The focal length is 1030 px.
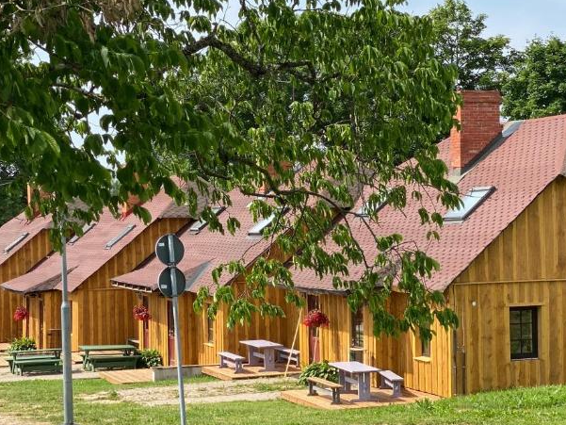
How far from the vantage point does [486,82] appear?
50.4m

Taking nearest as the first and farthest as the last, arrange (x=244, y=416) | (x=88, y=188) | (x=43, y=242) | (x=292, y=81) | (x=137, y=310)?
(x=88, y=188) → (x=292, y=81) → (x=244, y=416) → (x=137, y=310) → (x=43, y=242)

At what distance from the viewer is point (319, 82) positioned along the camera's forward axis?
10.7 metres

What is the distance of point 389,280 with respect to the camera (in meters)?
12.0

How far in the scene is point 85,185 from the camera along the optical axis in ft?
21.2

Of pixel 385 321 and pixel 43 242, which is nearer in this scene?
pixel 385 321

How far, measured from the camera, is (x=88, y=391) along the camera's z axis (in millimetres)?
27736

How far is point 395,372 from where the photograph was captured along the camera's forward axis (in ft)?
82.1

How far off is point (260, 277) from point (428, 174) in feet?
7.01

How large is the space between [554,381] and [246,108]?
14746mm

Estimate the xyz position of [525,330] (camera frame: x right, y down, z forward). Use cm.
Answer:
(558, 271, 2365)

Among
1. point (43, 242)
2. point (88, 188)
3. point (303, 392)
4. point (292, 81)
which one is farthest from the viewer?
point (43, 242)

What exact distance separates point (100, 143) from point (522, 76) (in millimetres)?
42089

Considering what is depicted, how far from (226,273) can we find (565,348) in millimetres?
10635

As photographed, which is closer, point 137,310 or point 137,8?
point 137,8

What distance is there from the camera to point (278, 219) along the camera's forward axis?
35.5ft

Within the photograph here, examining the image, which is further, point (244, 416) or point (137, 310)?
point (137, 310)

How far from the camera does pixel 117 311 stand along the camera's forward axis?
39.0 m

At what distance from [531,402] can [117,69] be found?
13995mm

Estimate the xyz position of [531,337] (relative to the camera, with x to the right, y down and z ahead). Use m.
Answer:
(5.74, 2.89, 23.68)

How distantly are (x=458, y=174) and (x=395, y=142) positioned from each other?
17.7 metres

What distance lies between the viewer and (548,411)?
17.4 metres

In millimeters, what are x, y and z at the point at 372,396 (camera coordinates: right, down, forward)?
(2036, 4177, 23415)
